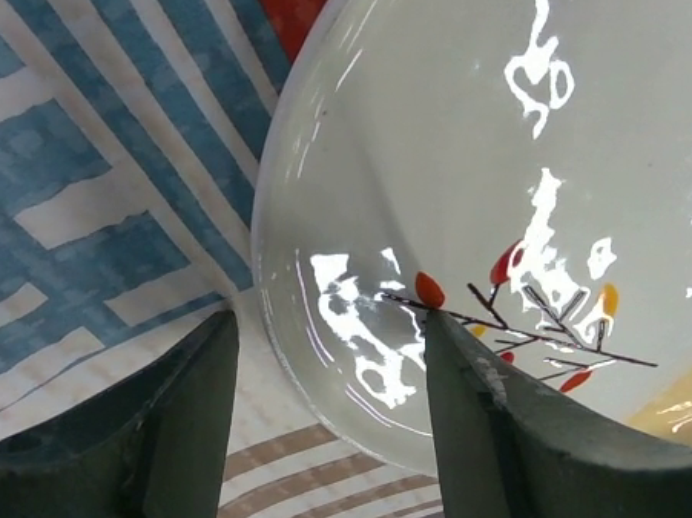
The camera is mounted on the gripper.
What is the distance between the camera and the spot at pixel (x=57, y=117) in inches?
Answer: 4.4 in
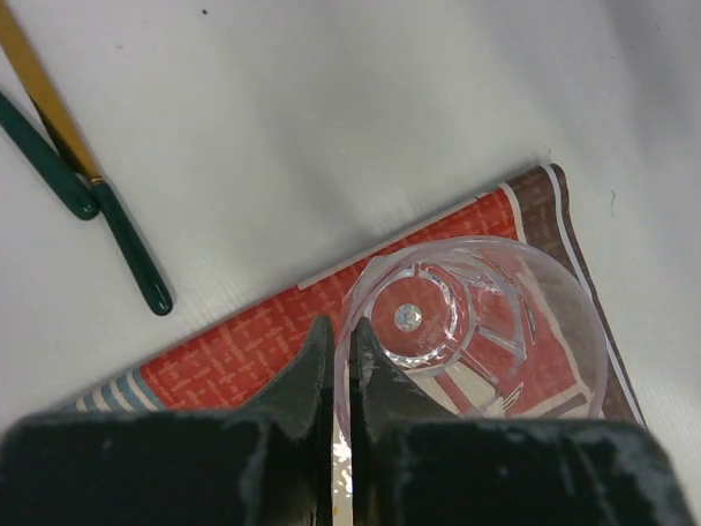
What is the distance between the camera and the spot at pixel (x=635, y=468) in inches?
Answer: 1.2 in
